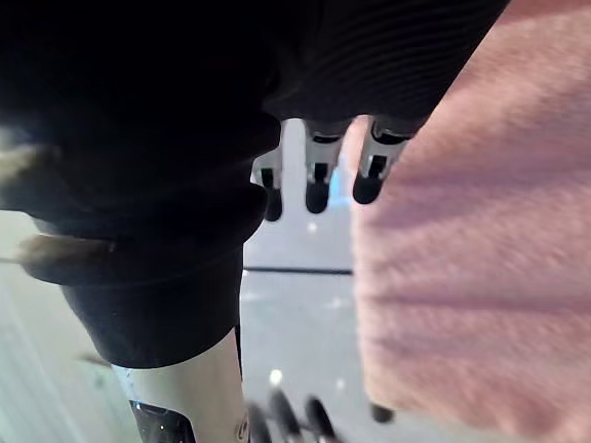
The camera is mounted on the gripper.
1. Tell me how far into the scene the surface at [200, 292] sits, measured from the camera. Report lengths in cm. Reply in plain English.
The scene depth at the surface at [200, 292] is 7.3 cm.
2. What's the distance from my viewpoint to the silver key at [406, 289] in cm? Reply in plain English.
I don't see any silver key in this image.
3. What's the camera depth reading for the surface at [438, 88] in cm? Reply in plain English.
The z-distance from the camera to the surface at [438, 88] is 7.8 cm.
4. Relative to the camera, is the towel at [483, 270] nearer than the surface at [395, 130]? Return a boolean.
False
